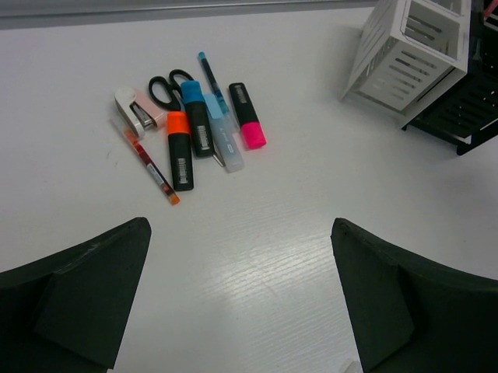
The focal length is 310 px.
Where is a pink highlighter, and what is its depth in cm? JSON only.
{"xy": [251, 130], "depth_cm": 40.3}
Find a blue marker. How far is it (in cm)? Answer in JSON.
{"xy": [210, 75], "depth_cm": 43.2}
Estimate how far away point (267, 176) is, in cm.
39.7
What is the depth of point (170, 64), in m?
0.43
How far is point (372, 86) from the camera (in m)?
0.44
